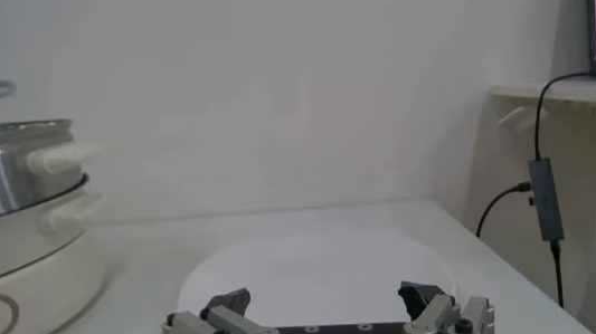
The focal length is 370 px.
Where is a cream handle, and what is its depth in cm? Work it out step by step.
Location: (53, 160)
Edge pixels: (28, 166), (99, 150)
Apparent span = √((99 - 28)² + (166 - 150)²) = 73 px
Actual span ≈ 7.6 cm
Depth = focal length × actual span / apparent span = 370 × 7.6 / 73 = 38.5 cm
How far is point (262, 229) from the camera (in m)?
0.681
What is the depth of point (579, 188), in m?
0.685
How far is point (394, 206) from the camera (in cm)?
75.9
